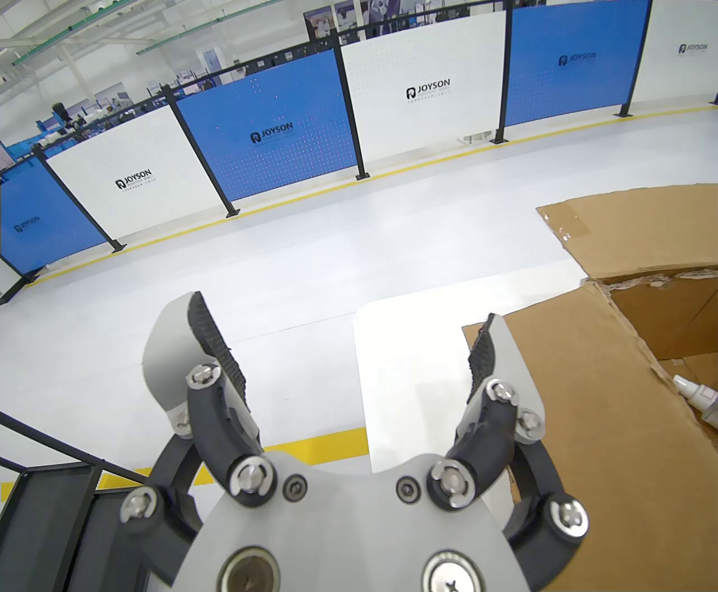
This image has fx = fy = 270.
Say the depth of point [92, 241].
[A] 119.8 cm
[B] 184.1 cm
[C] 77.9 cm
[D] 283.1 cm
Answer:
D
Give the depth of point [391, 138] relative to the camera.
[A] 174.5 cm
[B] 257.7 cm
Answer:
B
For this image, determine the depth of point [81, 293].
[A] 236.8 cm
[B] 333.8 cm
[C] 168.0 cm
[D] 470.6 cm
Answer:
A
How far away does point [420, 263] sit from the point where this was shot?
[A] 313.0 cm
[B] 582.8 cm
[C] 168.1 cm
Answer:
C
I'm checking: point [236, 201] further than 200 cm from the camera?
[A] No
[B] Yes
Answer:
B
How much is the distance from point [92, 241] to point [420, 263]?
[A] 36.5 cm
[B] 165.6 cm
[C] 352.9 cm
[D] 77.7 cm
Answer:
C
